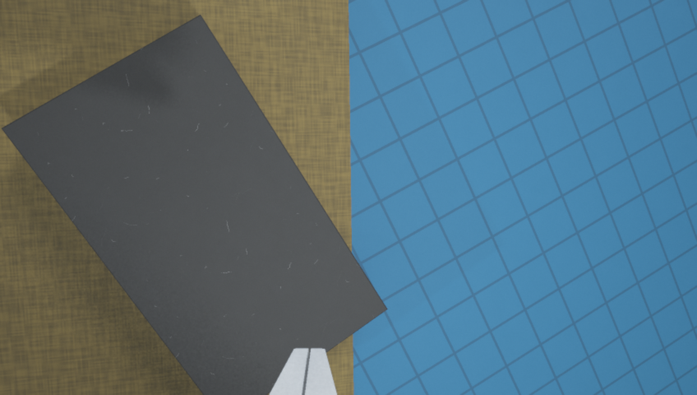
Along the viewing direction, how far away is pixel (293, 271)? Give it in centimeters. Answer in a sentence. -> The distance from the camera to pixel (293, 271) is 31.9 cm.
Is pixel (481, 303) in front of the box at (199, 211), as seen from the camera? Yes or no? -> no
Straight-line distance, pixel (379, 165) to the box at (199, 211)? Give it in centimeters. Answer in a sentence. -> Taking depth into account, pixel (379, 165) and the box at (199, 211) are 13.9 cm apart.
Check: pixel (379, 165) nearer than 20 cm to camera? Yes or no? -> no
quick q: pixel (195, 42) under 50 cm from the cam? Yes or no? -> yes
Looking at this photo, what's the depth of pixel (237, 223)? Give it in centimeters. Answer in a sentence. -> Measured from the camera, pixel (237, 223) is 30.8 cm away.
